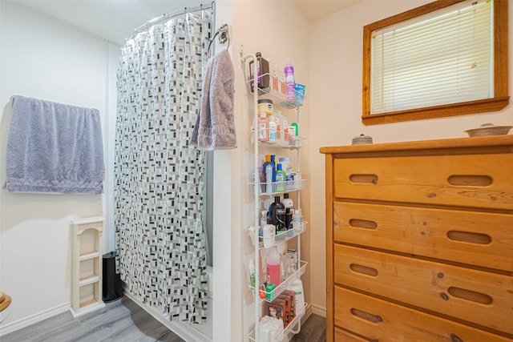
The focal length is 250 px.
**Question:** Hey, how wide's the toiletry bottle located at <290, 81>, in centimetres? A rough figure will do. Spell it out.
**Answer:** Five centimetres

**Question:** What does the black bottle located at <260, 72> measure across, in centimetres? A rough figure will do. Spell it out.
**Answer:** Eight centimetres

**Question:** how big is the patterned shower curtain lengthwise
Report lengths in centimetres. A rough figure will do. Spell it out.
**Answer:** One hundred fifty-two centimetres

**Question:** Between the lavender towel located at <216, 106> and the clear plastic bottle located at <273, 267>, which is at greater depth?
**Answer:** The clear plastic bottle

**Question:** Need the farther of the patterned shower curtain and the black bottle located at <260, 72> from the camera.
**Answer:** The patterned shower curtain

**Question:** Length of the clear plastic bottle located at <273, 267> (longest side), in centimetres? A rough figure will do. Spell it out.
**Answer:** Seventeen centimetres

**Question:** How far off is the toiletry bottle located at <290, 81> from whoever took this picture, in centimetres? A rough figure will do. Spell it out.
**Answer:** One hundred twenty-one centimetres

